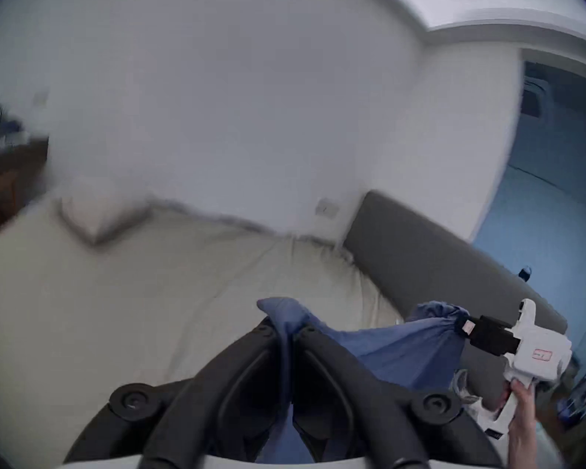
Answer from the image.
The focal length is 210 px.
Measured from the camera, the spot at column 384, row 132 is 1.324 metres away.
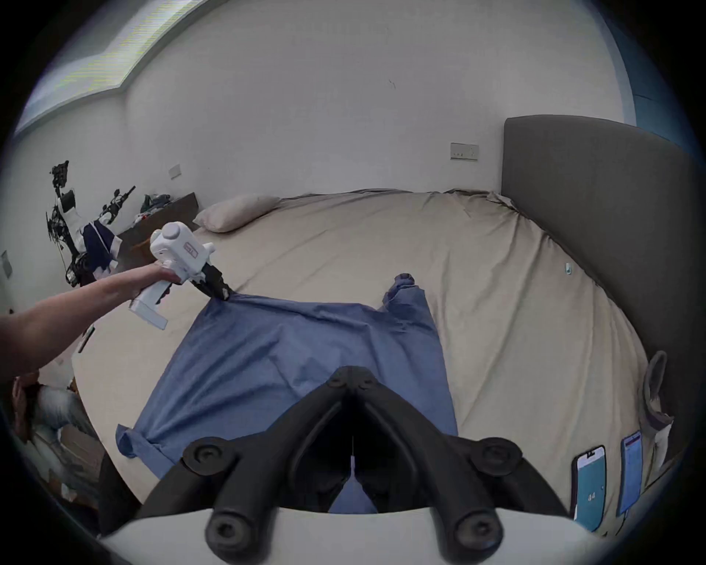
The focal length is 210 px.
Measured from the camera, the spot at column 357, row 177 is 1.158 metres away.
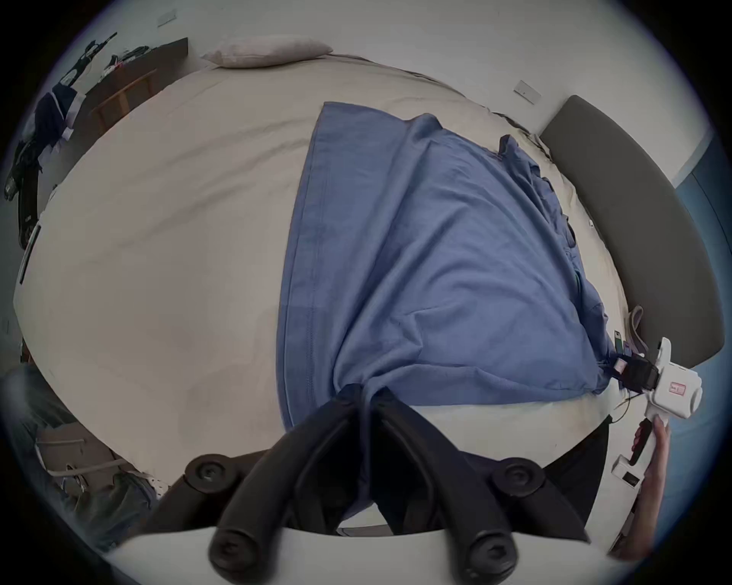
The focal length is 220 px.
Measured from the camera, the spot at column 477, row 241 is 0.237 metres away.
